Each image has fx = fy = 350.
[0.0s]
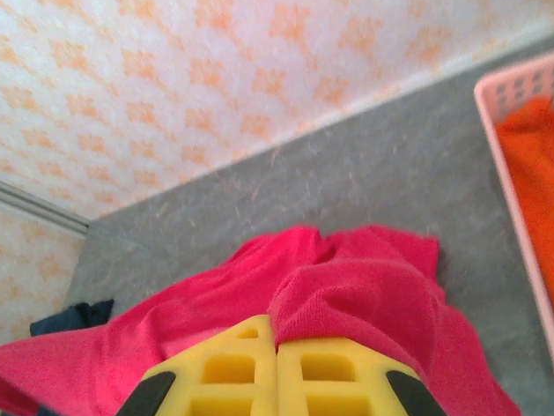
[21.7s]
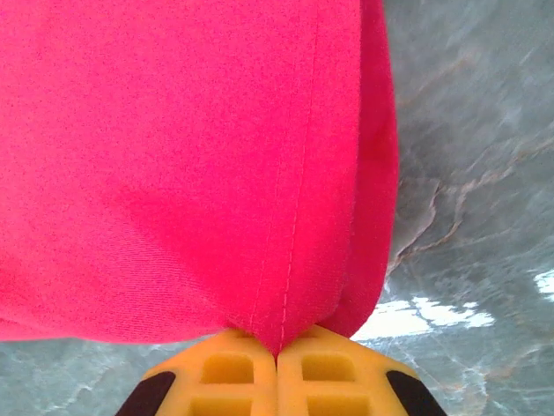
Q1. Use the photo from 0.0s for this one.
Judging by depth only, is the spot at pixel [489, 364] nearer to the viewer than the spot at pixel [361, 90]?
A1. Yes.

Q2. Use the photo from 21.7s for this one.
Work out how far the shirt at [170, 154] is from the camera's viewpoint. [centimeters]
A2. 13.3

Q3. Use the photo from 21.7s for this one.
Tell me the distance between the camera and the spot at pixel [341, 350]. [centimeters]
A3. 7.2

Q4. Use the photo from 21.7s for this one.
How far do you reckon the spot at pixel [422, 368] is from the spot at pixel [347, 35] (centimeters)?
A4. 12.5

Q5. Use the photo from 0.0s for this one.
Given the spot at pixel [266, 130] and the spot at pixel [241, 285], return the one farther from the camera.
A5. spot at pixel [266, 130]

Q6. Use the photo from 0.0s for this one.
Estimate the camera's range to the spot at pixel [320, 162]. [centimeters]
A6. 51.6

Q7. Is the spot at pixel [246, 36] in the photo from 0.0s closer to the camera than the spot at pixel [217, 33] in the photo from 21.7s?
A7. No.

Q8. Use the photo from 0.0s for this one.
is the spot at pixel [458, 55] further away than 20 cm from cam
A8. Yes.

